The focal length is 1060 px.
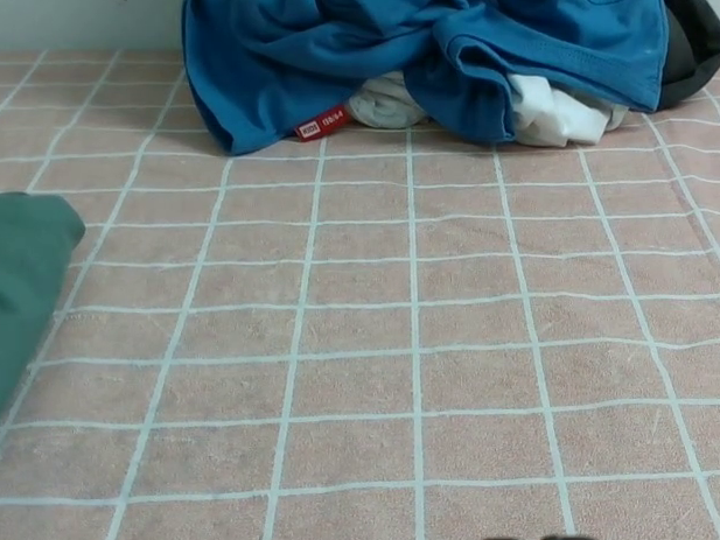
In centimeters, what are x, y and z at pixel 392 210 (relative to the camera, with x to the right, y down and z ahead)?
(1.6, -3.0, 53.7)

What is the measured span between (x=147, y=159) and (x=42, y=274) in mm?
173

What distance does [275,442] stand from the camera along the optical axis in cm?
38.1

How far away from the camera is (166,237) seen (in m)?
0.52

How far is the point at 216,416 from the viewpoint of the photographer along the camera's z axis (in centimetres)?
39.6

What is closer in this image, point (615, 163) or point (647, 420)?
point (647, 420)

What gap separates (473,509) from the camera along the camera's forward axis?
345 mm

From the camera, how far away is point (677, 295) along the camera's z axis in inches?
17.96

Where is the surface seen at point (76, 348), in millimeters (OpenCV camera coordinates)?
(-112, 32, 440)

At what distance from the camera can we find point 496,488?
0.35 metres

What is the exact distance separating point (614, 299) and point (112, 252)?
0.23 metres

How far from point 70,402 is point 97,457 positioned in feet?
0.12

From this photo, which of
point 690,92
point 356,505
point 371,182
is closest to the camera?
point 356,505

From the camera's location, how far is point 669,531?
330 mm

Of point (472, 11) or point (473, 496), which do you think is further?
point (472, 11)

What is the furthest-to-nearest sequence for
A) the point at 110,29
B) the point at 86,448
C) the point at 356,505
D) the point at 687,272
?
the point at 110,29 > the point at 687,272 > the point at 86,448 > the point at 356,505

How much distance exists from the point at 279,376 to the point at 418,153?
0.716ft

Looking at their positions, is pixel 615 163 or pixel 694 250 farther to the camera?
pixel 615 163

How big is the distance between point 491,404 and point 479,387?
0.037 ft

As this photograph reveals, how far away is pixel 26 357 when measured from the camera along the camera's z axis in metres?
0.41

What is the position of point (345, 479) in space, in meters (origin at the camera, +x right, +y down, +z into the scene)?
(-0.005, 0.072, 0.362)

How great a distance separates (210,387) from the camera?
0.41 meters

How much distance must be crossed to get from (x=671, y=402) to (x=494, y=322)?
0.284 ft
